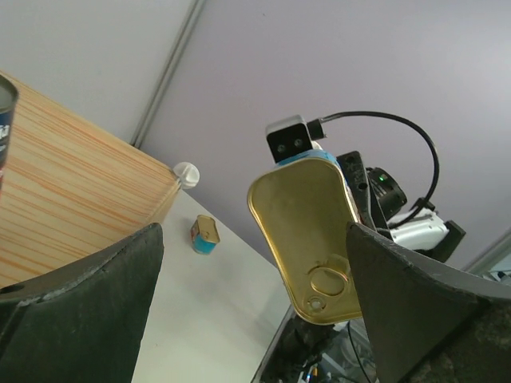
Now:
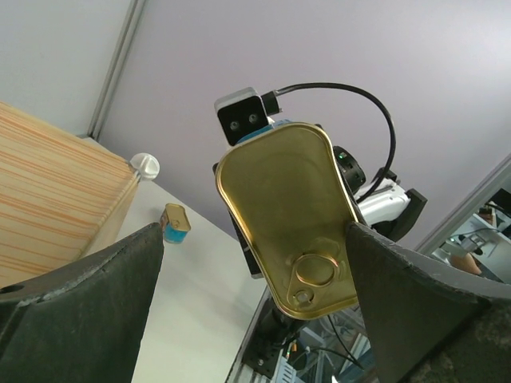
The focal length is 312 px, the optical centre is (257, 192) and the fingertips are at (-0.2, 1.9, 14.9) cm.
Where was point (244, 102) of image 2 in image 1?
[291, 128]
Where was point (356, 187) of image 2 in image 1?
[397, 209]
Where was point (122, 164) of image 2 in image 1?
[165, 171]
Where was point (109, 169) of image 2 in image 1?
[153, 174]
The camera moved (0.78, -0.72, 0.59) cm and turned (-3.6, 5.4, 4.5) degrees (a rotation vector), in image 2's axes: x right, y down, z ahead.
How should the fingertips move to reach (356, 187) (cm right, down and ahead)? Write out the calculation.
Same point in image 1: (397, 209)
Lens distortion: small
Without the rotation = (397, 209) rotated by (3.6, -5.4, -4.5) degrees = (363, 180)
Disparity in x = 363 − 356 = 7 px, too small to triangulate
Estimated depth ≈ 34.6 cm
Right of the camera = (x − centre x) × depth / focal length = (356 − 257) × 34.6 / 312 = 11.0 cm
Down from the camera = (y − centre y) × depth / focal length = (187 − 192) × 34.6 / 312 = -0.6 cm
From the fingertips = (right, down, depth) − fingertips = (11.0, -0.6, 34.6) − (-0.2, 1.9, 14.9) = (11.2, -2.5, 19.7) cm
Between the fingers? no
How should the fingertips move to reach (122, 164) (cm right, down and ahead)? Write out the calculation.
Same point in image 1: (165, 171)
Lens distortion: small
Without the rotation = (165, 171) rotated by (3.6, -5.4, -4.5) degrees = (129, 159)
Disparity in x = 129 − 122 = 7 px, too small to triangulate
Estimated depth ≈ 36.0 cm
Right of the camera = (x − centre x) × depth / focal length = (122 − 257) × 36.0 / 312 = -15.6 cm
Down from the camera = (y − centre y) × depth / focal length = (164 − 192) × 36.0 / 312 = -3.2 cm
From the fingertips = (right, down, depth) − fingertips = (-15.6, -3.2, 36.0) − (-0.2, 1.9, 14.9) = (-15.4, -5.1, 21.1) cm
Between the fingers? no
